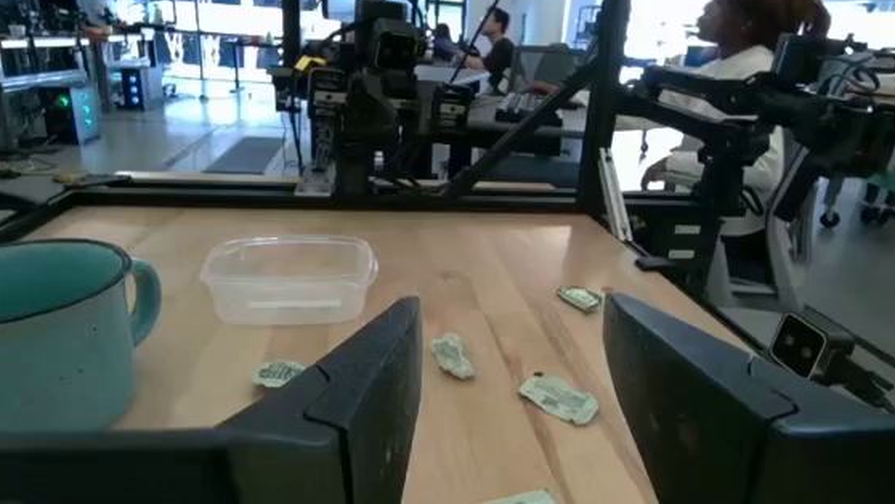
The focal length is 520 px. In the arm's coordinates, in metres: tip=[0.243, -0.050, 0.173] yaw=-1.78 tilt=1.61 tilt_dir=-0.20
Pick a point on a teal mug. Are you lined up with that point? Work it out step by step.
Teal mug: at (45, 334)
Going straight down, the gripper lands: below the image
Offset right in the image ~ -0.221 m
Offset up in the image ~ 0.139 m
Image right, in the arm's axes = (cos(yaw), sin(yaw)) = (cos(-1.78), sin(-1.78)) = (-0.208, -0.978)
Image up, in the arm's axes = (-sin(yaw), cos(yaw)) = (0.978, -0.208)
Move = offset right * image right + offset up * image up = -0.221 * (-0.208, -0.978) + 0.139 * (0.978, -0.208) = (0.182, 0.187) m
New position = tip + move = (0.243, -0.050) + (0.182, 0.187) = (0.425, 0.137) m
Length of the move = sqrt(0.182**2 + 0.187**2) = 0.261 m
Lined up (within 0.02 m)? 0.261 >= 0.02, so no
